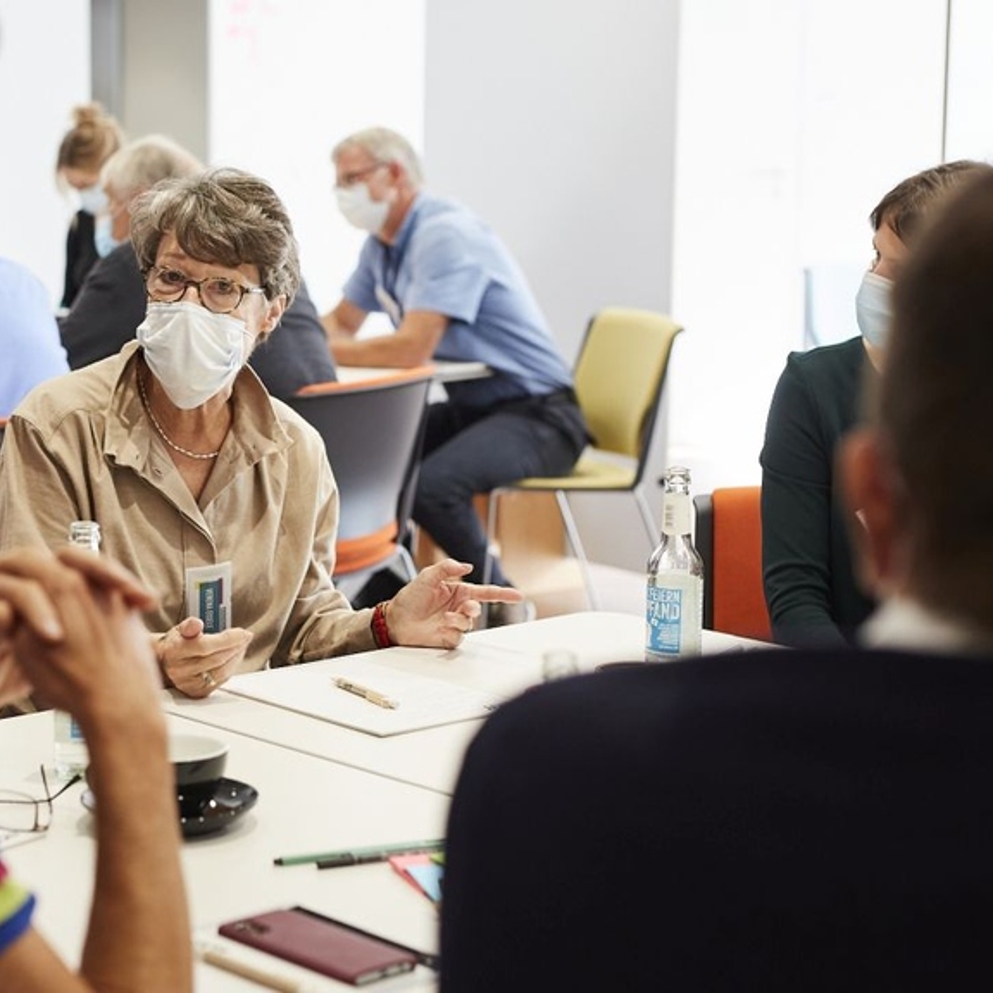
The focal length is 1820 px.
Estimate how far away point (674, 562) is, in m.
2.352
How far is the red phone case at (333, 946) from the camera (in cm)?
147.1
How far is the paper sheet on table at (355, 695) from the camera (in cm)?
228.9
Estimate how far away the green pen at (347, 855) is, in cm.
170.2
